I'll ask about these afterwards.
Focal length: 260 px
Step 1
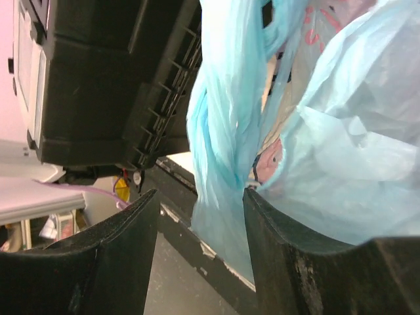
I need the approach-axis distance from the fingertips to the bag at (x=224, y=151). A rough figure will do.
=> 14mm
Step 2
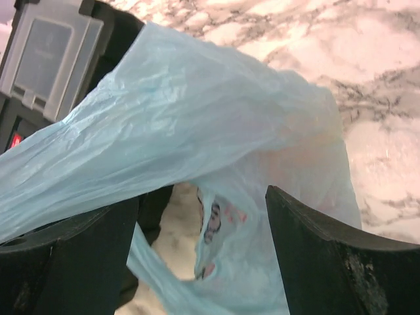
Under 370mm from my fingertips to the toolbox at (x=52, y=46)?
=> yes
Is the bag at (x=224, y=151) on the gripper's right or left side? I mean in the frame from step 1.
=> right
